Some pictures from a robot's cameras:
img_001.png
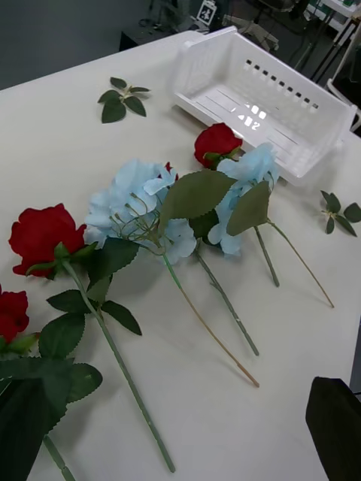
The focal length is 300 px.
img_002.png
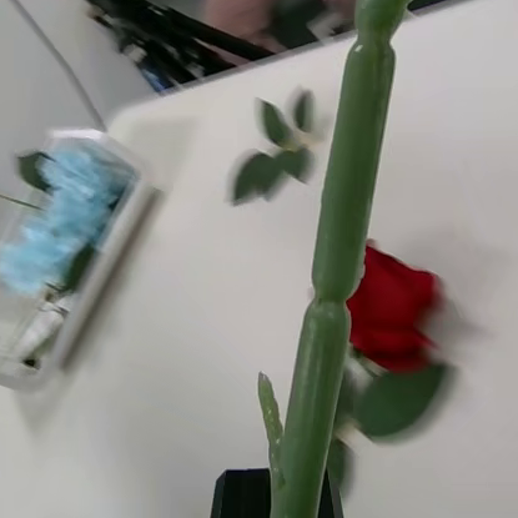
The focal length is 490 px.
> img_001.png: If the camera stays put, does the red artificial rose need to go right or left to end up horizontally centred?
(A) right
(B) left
(A) right
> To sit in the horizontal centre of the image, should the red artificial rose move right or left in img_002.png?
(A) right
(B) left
(B) left
